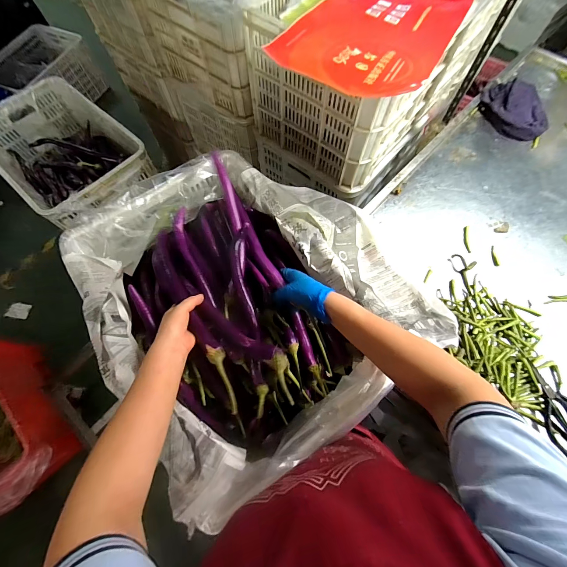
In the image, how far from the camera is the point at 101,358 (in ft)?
1.541

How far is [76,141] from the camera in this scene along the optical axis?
1.172 meters

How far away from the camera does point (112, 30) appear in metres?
1.000

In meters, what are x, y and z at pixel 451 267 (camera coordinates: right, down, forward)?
(0.389, -0.038, 0.634)

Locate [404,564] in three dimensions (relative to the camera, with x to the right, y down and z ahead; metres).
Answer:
(0.077, 0.179, 0.174)

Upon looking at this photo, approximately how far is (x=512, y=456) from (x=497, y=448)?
0.036 feet

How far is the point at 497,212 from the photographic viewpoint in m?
0.703

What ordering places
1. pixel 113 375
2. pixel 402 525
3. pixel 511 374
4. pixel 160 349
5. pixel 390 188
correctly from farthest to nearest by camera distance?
pixel 390 188, pixel 511 374, pixel 113 375, pixel 160 349, pixel 402 525

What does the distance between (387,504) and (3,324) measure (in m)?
1.970

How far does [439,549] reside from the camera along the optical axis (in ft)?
0.611

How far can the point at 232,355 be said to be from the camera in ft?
1.627

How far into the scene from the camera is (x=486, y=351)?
0.529m

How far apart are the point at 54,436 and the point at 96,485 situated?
113.0 cm

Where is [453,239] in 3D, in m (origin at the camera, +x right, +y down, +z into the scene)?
(0.411, -0.107, 0.662)

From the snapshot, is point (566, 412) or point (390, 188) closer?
point (566, 412)

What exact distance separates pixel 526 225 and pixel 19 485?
1816 mm

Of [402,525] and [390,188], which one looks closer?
[402,525]

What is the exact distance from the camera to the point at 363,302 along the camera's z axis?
0.489m

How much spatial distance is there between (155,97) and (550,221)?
143.4 cm

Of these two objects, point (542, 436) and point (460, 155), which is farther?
point (460, 155)

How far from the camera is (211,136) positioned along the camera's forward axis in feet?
3.623

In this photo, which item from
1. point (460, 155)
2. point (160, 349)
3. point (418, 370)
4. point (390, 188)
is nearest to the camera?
point (418, 370)

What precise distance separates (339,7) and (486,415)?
0.807 metres
